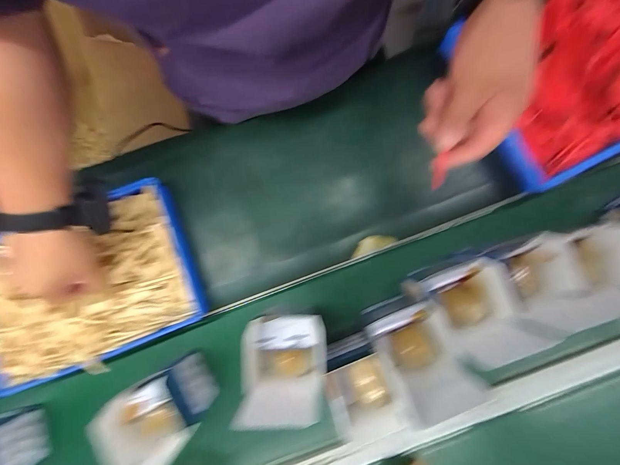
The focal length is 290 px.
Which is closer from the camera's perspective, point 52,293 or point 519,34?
point 519,34

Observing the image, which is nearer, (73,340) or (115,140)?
(73,340)

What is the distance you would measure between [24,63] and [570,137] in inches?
27.53

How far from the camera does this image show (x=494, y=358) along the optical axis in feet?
0.98

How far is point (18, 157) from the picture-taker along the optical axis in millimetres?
295

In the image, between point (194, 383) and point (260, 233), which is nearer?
point (194, 383)

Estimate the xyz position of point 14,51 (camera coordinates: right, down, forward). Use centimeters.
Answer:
(-29.2, -17.9, 28.2)

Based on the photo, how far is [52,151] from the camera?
31.6cm

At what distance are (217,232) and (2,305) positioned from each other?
0.34m

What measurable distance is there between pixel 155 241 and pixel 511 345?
18.80 inches

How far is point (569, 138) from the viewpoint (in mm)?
432

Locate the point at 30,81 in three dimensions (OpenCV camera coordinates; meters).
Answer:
(-0.290, -0.156, 0.297)

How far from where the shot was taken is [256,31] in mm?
251

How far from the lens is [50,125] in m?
0.31

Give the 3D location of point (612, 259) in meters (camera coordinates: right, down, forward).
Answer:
(0.399, 0.036, 0.377)

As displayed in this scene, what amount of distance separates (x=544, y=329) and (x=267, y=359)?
0.33 m

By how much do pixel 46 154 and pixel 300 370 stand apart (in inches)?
15.36

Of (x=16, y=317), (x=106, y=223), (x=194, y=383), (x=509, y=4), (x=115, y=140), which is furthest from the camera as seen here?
(x=115, y=140)

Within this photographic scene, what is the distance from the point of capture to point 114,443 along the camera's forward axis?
1.122ft

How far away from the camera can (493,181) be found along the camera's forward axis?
477 millimetres

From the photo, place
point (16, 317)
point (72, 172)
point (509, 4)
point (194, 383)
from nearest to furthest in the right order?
point (509, 4), point (72, 172), point (194, 383), point (16, 317)

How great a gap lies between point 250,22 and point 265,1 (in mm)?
21

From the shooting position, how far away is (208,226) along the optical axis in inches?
19.00
